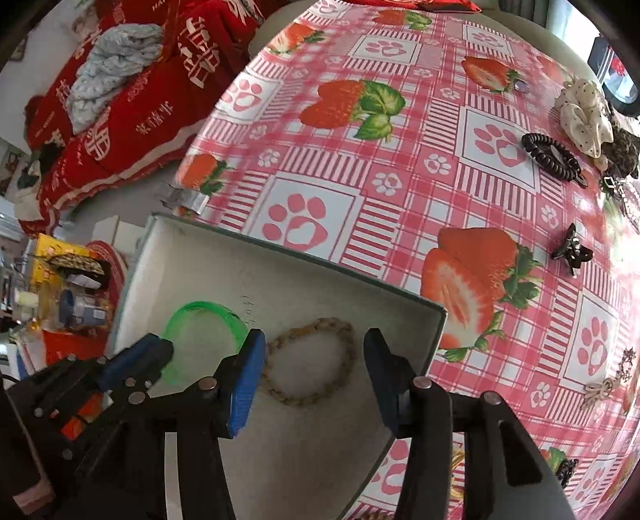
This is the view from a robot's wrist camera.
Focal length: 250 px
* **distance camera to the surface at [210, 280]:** 17 cm
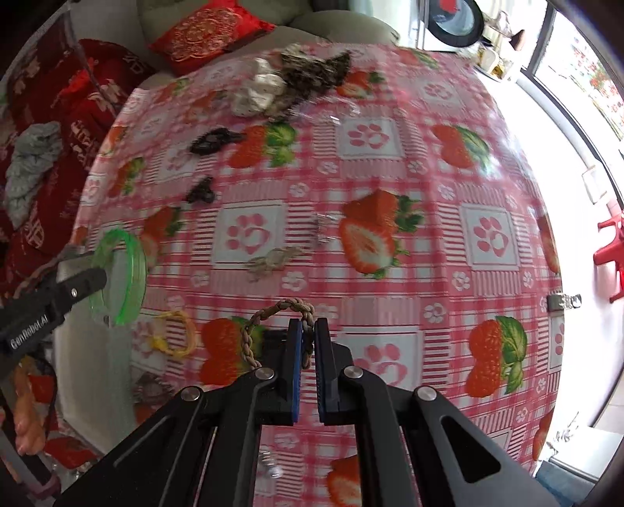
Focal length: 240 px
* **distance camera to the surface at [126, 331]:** 22 cm
